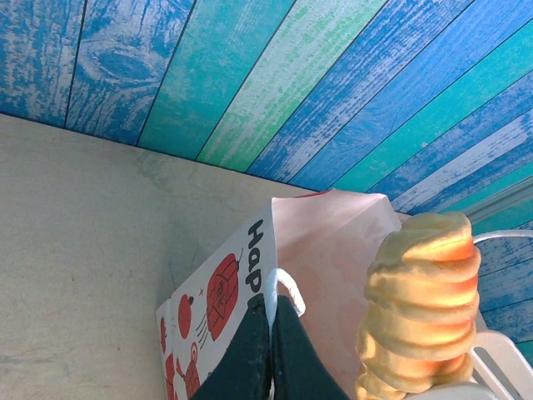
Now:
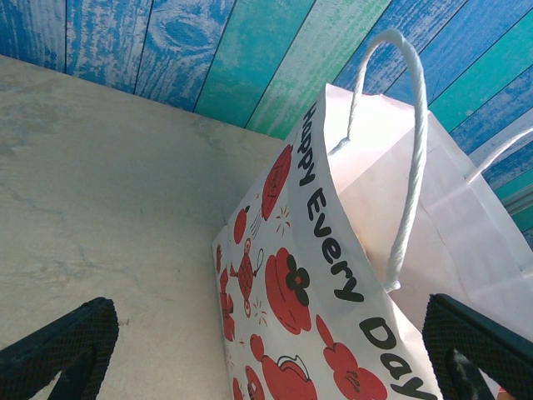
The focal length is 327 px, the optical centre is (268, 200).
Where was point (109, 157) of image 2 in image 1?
[32, 214]
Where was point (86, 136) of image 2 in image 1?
[1, 188]
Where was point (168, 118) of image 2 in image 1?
[107, 156]
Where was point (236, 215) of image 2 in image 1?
[180, 297]
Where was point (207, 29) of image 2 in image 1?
[149, 62]
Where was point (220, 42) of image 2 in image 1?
[165, 76]
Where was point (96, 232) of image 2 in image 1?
[14, 314]
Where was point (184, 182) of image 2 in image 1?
[125, 236]
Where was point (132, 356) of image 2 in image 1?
out of view
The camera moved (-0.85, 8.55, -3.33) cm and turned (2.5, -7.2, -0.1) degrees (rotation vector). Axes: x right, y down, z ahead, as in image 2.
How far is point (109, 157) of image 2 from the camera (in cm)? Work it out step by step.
Match in image 1: (32, 214)
Lens distortion: small
With the camera's turn undone = (32, 214) rotated by (-2.5, 7.2, 0.1) degrees = (89, 226)
Shift in y = 226 - 157 = 69 px
Pixels from centre = 226 - 200 = 26 px
Depth = (focal length * move down - pixels from centre * move ahead) / shift = (327 * 8.55 - 26 * (-3.33)) / 69 = (2795.85 - (-86.58)) / 69 = 2882.43 / 69 = 41.8 cm
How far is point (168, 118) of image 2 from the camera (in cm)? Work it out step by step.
Match in image 1: (107, 156)
Lens distortion: small
With the camera's turn undone = (107, 156) rotated by (-2.5, 7.2, 0.1) degrees = (156, 172)
Shift in y = 172 - 118 = 54 px
Pixels from centre = 172 - 200 = -28 px
Depth = (focal length * move down - pixels from centre * move ahead) / shift = (327 * 8.55 - (-28) * (-3.33)) / 54 = (2795.85 - 93.24) / 54 = 2702.61 / 54 = 50.0 cm
